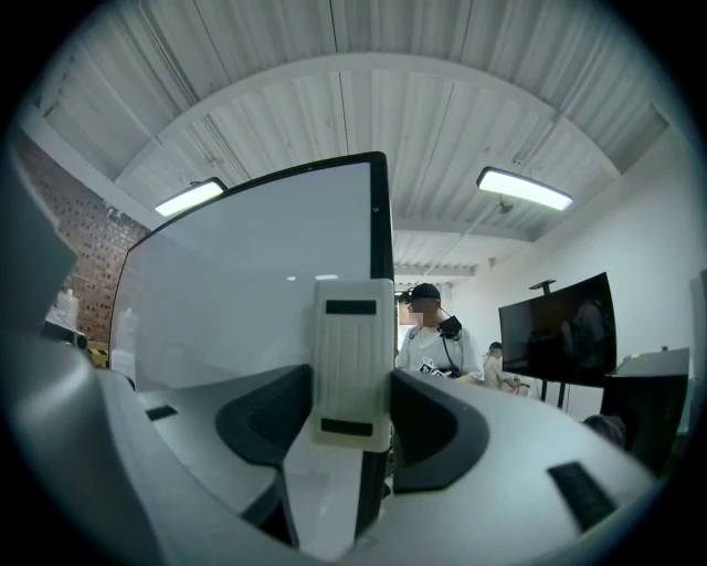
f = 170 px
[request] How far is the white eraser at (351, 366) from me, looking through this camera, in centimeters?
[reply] 9.8 centimeters
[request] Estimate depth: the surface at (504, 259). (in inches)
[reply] 102.9 inches
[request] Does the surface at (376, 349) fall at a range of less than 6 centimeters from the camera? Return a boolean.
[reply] false
